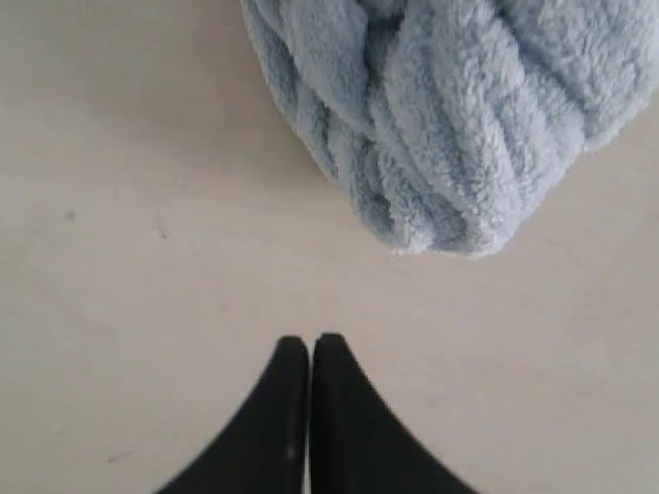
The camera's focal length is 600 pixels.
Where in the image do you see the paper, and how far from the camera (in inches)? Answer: No paper visible
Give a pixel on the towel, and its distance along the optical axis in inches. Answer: <467, 82>, 6 in
